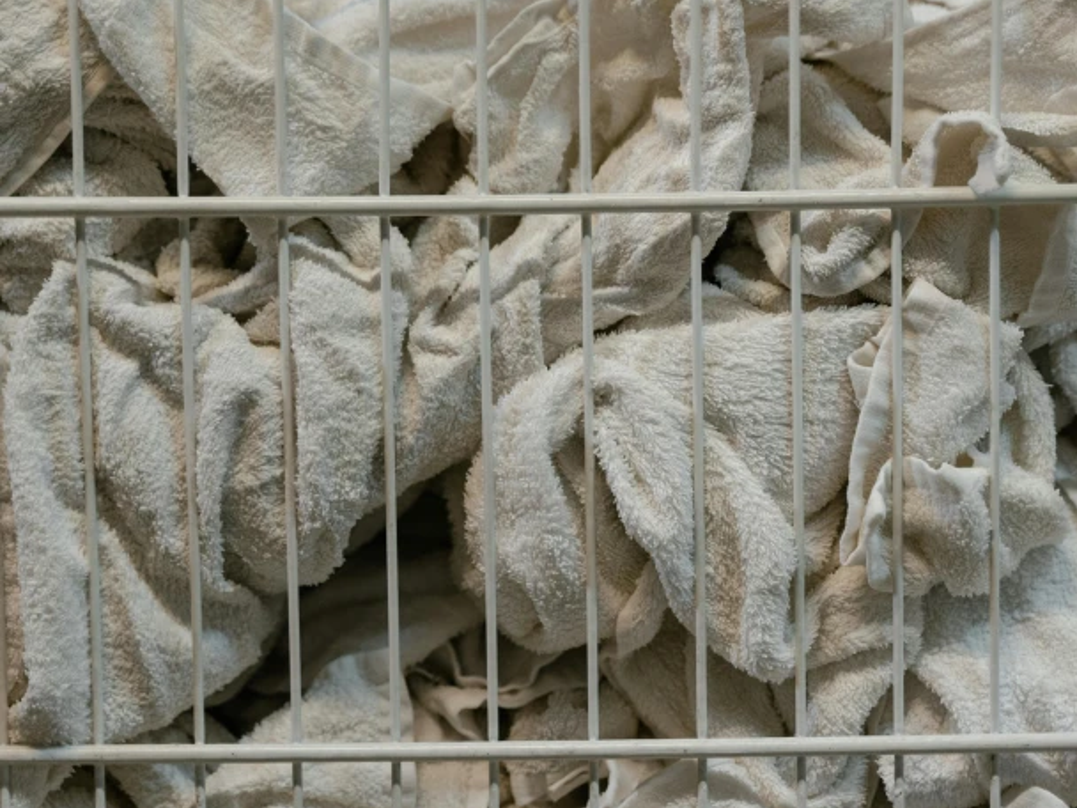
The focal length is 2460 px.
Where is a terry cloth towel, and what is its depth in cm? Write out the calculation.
Position in the image: (663, 486)
Edges: (475, 592), (879, 323)
Size in the image = √((879 − 475)² + (592 − 323)²) = 485 px
True size ≈ 23.2 cm
Distance from the camera = focal length × true size / size in the image = 2460 × 23.2 / 485 = 117.7 cm
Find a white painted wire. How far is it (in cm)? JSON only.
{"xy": [691, 197], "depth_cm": 114.4}
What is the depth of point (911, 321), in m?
1.178
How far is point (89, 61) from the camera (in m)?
1.178
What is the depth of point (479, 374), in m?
1.183
